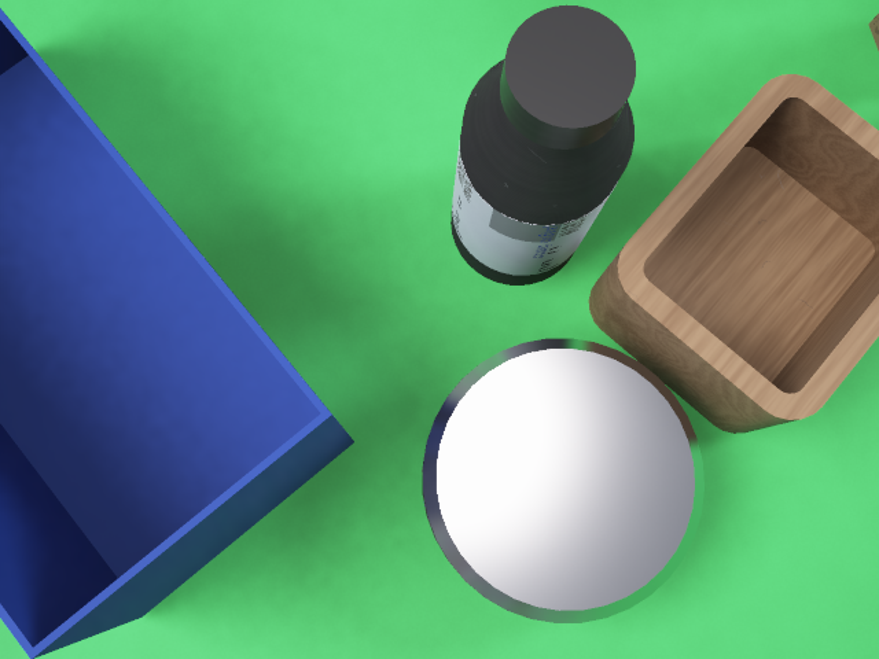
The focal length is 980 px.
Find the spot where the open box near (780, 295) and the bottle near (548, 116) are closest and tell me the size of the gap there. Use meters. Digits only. 0.01
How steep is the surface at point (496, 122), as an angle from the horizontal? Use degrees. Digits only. 68
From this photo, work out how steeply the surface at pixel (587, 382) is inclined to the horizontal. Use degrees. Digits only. 0
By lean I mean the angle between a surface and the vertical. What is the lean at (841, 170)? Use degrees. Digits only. 0
